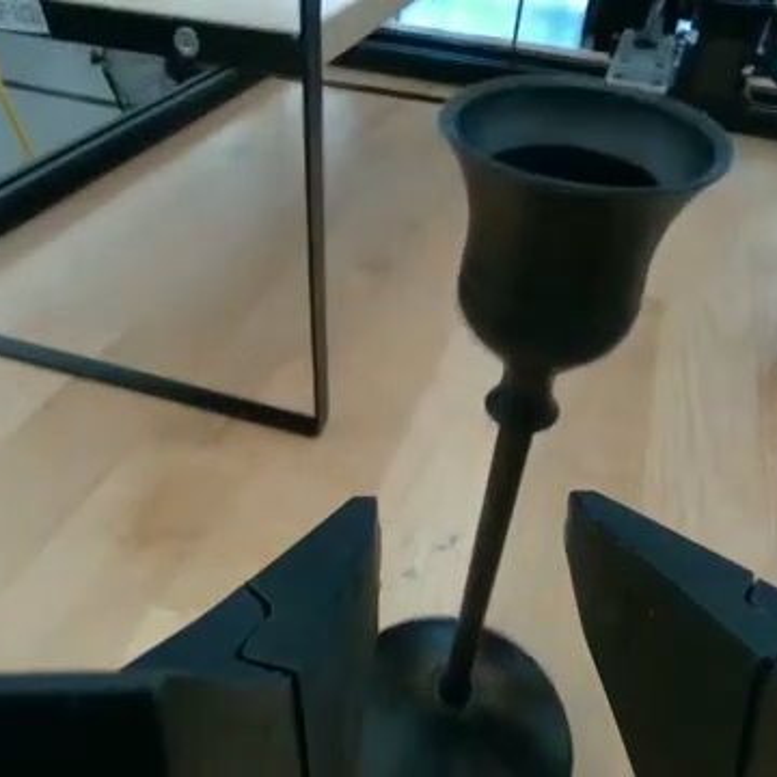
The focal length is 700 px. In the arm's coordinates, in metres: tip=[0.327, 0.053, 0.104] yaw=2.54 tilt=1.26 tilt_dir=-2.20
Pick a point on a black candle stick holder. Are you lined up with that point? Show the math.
Black candle stick holder: pixel (538, 344)
Spot straight below the gripper: (467, 518)
Error right in the picture ≈ 0.004 m
Error up in the picture ≈ 0.001 m
Picture right, in the arm's axes = (cos(yaw), sin(yaw)) = (cos(2.54), sin(2.54)) = (-0.824, 0.566)
Picture up, in the arm's axes = (-sin(yaw), cos(yaw)) = (-0.566, -0.824)
Move = error right × picture right + error up × picture up = 0.004 × (-0.824, 0.566) + 0.001 × (-0.566, -0.824) = (-0.004, 0.001) m
New position = tip + move = (0.327, 0.053) + (-0.004, 0.001) = (0.323, 0.054) m
Distance to move = √((-0.004)² + 0.001²) = 0.004 m
Lined up (within 0.02 m)? 0.004 < 0.02, so yes
